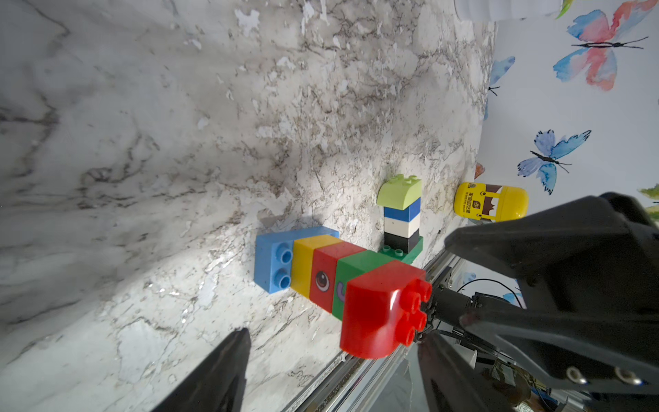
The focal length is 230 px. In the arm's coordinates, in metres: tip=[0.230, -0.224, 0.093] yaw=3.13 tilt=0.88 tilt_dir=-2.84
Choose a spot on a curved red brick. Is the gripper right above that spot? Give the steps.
Curved red brick: at (378, 310)
Going straight down, the gripper lands at: (235, 274)
Offset right in the picture ≈ 0.020 m
Offset up in the picture ≈ 0.007 m (measured parallel to the ground, though from here the point appears below the landing spot)
Picture right, in the arm's axes = (cos(yaw), sin(yaw)) = (cos(3.13), sin(3.13)) = (-1.000, 0.012)
Picture up, in the arm's axes = (-sin(yaw), cos(yaw)) = (-0.012, -1.000)
Move = offset right × picture right + offset up × picture up = 0.020 × (-1.000, 0.012) + 0.007 × (-0.012, -1.000) = (-0.020, -0.007) m
Goal = tip + move = (0.230, -0.224) + (-0.020, -0.007) = (0.210, -0.231) m
Distance to move = √((-0.020)² + (-0.007)²) = 0.021 m
Lined up (within 0.02 m)? 0.021 ≥ 0.02, so no
